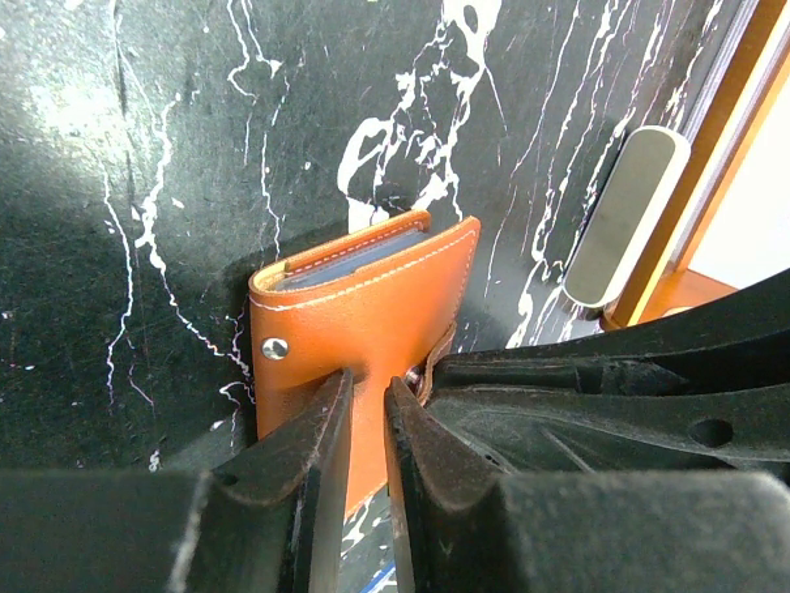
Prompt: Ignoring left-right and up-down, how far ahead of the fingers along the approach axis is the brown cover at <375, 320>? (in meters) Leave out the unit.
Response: 0.008

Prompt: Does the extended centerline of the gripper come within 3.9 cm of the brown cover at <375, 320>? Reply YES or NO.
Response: YES

